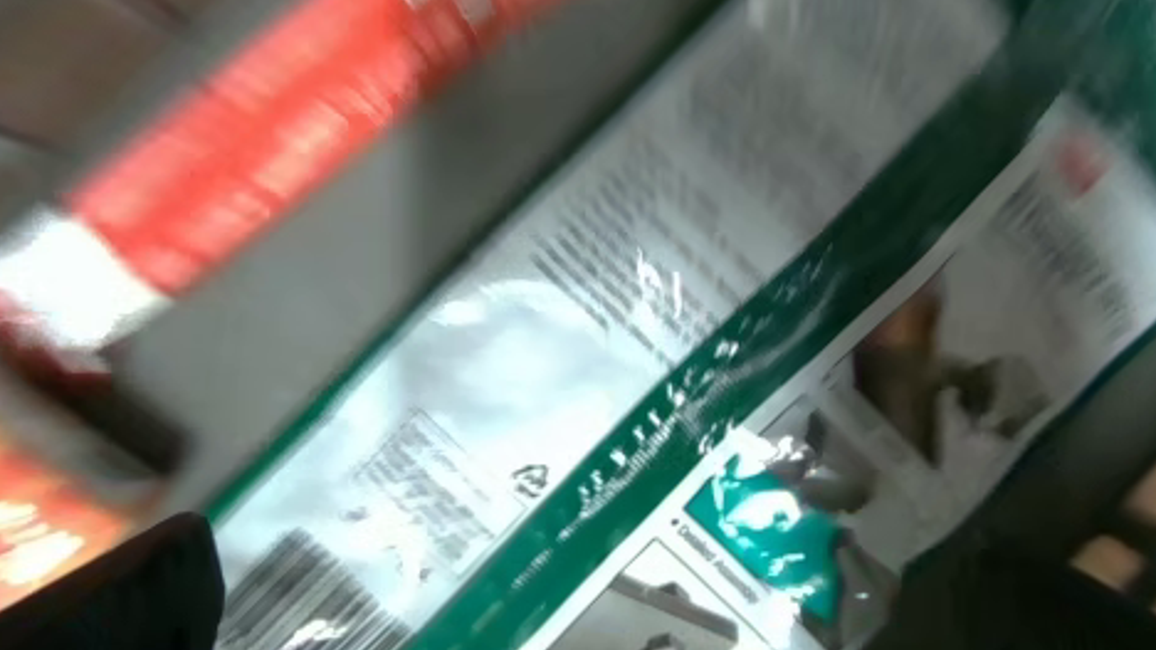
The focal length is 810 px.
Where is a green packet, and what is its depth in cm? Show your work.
Pixel: (967, 144)
Endpoints: (556, 178), (919, 549)
Span in pixels = sqrt((919 - 556)^2 + (549 - 178)^2) = 519 px
Real span: about 12.1 cm
Distance = focal length * real span / span in pixels = 810 * 12.1 / 519 = 18.9 cm
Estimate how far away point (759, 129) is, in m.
0.180
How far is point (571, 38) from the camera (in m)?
0.188
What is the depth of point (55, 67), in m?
0.144
